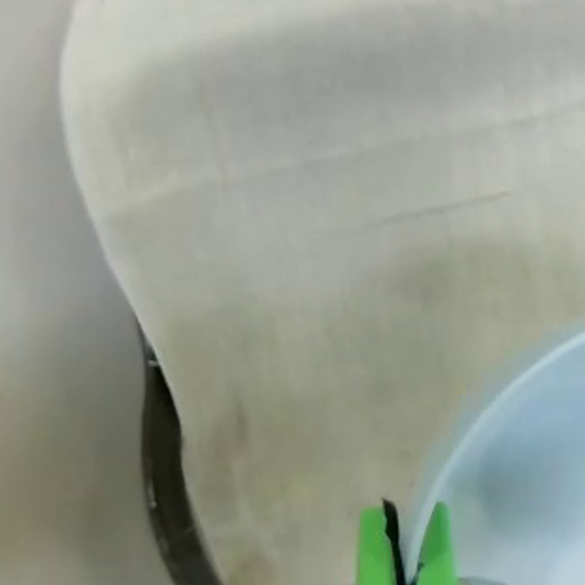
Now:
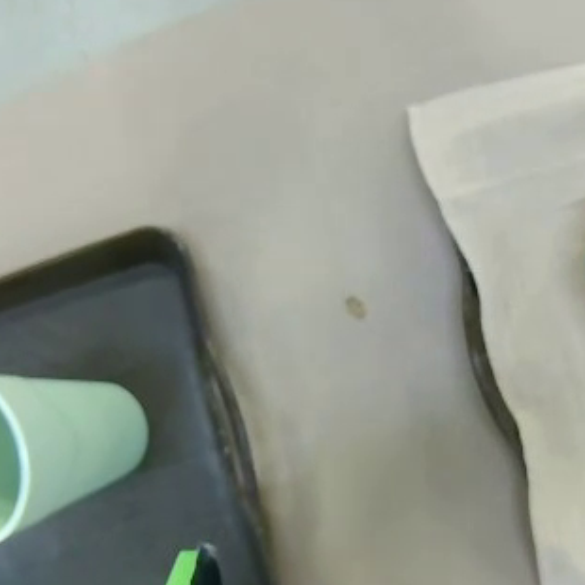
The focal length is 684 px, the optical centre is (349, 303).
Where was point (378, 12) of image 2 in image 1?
out of view
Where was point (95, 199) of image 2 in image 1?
out of view
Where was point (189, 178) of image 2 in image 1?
out of view
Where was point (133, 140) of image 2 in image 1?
out of view
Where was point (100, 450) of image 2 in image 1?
out of view
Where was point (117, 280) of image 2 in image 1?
out of view
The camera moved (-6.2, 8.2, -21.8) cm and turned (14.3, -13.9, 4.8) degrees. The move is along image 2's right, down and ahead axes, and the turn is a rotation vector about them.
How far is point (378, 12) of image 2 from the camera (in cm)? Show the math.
Match in image 1: out of view, so can't triangulate
Depth by eye ≈ 44.5 cm
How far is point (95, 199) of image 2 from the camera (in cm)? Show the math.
Match in image 1: out of view, so can't triangulate
Depth by eye ≈ 43.9 cm
